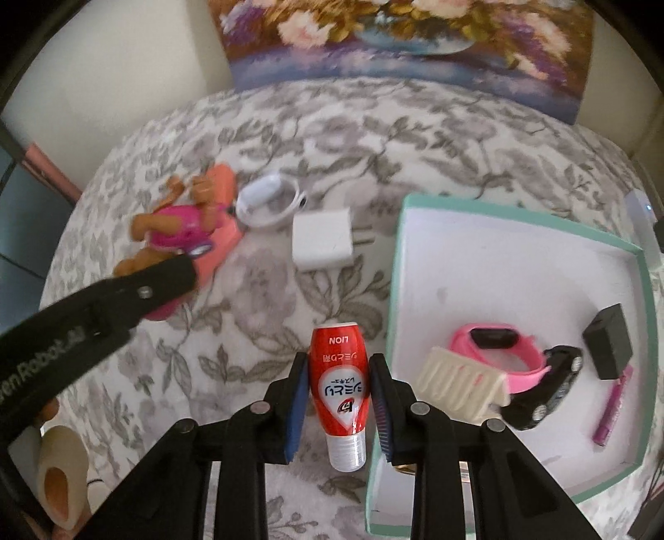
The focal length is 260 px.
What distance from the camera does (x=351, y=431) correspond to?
0.347 ft

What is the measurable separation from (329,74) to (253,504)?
0.463 meters

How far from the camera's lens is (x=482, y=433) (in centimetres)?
6.4

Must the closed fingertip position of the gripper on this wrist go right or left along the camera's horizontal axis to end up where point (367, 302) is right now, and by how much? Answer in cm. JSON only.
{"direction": "right", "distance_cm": 2.1}

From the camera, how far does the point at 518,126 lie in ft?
0.700

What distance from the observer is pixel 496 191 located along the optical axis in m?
0.189

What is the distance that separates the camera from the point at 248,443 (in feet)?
0.197

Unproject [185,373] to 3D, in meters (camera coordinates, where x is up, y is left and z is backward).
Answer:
(-0.070, 0.130, -0.185)

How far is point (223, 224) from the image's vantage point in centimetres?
19.9

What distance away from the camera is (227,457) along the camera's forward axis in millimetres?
54

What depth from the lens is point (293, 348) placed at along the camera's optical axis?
0.178m

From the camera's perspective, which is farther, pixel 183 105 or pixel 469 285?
pixel 183 105

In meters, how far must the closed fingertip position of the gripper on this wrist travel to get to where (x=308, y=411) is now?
0.061

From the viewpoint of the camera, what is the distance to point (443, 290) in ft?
0.559

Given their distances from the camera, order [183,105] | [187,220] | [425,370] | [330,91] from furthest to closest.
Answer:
[183,105] > [330,91] > [425,370] > [187,220]

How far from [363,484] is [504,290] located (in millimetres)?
173

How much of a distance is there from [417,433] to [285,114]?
36.0 cm

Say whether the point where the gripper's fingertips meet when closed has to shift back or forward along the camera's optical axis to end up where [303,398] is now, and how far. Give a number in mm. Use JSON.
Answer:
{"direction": "back", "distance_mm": 34}

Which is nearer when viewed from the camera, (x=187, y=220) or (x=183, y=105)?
(x=187, y=220)

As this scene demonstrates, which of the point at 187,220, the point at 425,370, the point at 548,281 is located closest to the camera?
the point at 187,220

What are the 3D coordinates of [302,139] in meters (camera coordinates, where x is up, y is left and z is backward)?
(0.170, 0.038, -0.247)

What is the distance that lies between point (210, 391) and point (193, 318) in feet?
0.216

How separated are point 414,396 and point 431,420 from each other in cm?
1.6

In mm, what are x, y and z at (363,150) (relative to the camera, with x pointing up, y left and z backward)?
(142, -27, -226)

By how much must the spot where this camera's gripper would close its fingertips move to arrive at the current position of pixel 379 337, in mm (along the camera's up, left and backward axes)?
(6, -28, -42)

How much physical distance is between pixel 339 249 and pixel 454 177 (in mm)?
135

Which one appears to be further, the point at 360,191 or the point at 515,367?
the point at 360,191
